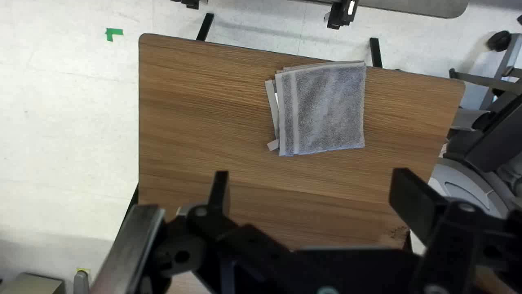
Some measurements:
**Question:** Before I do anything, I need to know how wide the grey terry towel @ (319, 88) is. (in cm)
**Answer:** 16.3 centimetres.

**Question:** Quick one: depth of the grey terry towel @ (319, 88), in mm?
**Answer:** 571 millimetres.

